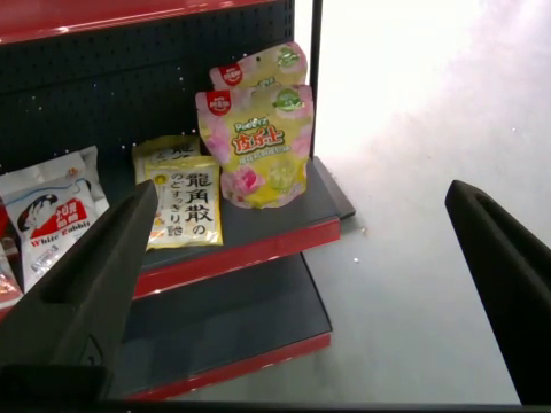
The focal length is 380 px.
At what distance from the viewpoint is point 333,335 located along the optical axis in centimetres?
108.7

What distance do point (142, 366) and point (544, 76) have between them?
2132 millimetres

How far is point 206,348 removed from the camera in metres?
0.938

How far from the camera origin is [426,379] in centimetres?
103.3

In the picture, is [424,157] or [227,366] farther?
[424,157]

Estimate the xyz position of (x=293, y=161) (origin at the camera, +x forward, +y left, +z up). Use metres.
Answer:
(0.621, -0.030, 0.074)

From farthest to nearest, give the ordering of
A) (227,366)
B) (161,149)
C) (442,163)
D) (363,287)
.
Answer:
(442,163) > (363,287) > (227,366) > (161,149)

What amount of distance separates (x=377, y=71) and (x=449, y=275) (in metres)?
1.063

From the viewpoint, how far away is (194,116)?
768 millimetres

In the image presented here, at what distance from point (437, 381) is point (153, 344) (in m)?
0.756

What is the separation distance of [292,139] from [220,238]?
0.642 ft

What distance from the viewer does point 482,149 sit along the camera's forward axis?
5.218 feet

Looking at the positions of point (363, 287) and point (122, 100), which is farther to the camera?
point (363, 287)

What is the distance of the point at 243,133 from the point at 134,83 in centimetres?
25.2

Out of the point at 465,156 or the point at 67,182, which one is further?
the point at 465,156

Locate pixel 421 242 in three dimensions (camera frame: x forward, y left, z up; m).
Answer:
(1.298, -0.497, -0.123)

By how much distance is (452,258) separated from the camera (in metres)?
1.271

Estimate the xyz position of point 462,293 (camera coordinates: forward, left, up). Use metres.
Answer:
(1.191, -0.581, -0.270)

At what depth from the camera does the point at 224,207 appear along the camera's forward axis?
0.671 m

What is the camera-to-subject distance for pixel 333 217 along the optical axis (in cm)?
66.6

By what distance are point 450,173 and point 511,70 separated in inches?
31.11

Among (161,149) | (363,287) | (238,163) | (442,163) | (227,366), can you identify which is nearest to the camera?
(238,163)

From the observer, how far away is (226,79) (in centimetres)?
60.0
